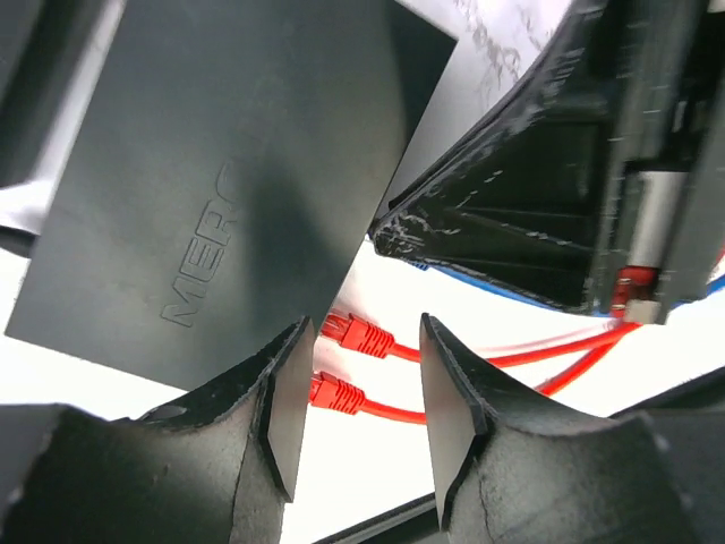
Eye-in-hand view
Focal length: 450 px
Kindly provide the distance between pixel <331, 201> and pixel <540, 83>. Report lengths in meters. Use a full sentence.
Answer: Measured in 3D, the distance from pixel <331, 201> to pixel <540, 83> is 0.080 metres.
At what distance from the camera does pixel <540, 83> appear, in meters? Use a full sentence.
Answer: The camera is separated from pixel <540, 83> by 0.103 metres.
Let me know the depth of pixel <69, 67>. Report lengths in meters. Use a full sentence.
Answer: Seen from the camera, pixel <69, 67> lies at a depth of 0.147 metres.
